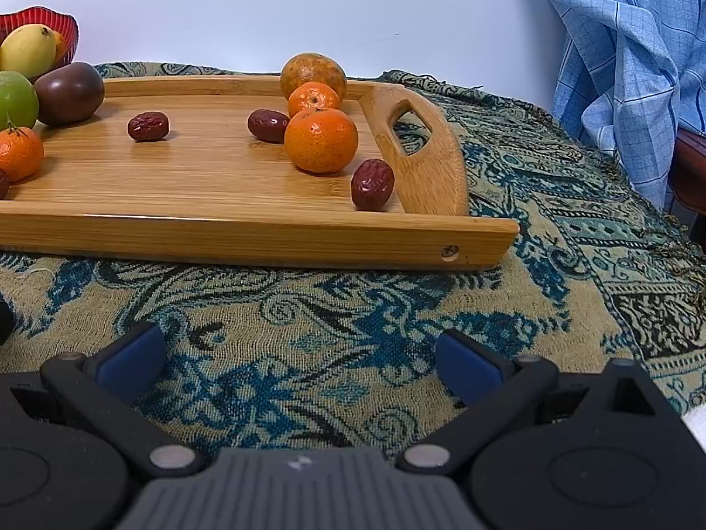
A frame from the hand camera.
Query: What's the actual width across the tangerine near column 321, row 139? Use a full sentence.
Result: The tangerine near column 321, row 139 is approximately 41 millimetres in width.
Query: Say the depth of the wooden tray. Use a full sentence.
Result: The camera is separated from the wooden tray by 223 millimetres.
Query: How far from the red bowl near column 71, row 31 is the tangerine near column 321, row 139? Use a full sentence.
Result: A straight line from the tangerine near column 321, row 139 to the red bowl near column 71, row 31 would be 456 millimetres long.
